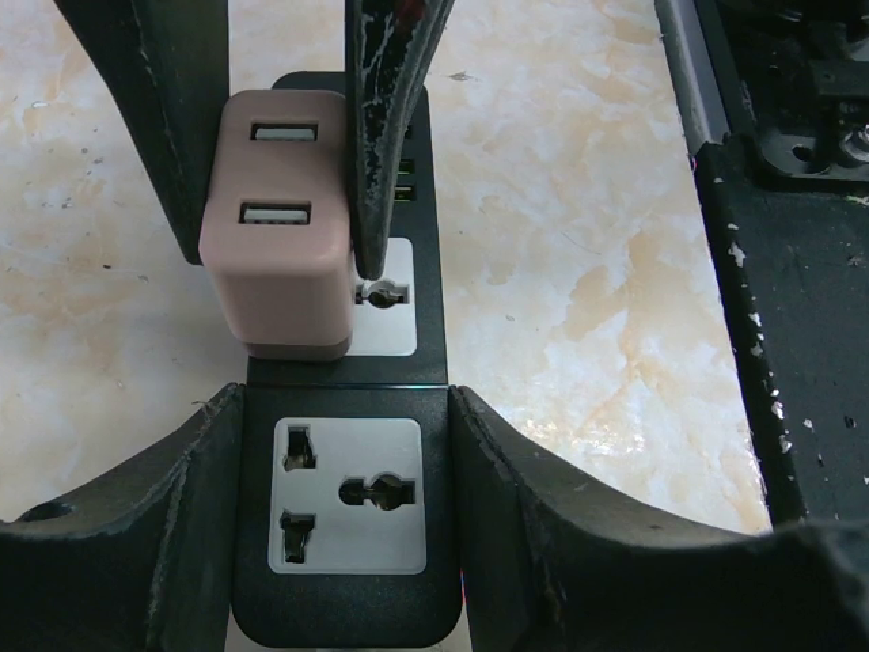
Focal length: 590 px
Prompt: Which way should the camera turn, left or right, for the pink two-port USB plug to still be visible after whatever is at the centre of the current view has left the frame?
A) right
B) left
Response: B)

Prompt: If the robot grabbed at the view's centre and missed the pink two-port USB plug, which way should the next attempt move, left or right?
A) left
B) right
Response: A)

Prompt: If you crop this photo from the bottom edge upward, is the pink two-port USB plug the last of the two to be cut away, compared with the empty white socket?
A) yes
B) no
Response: A)

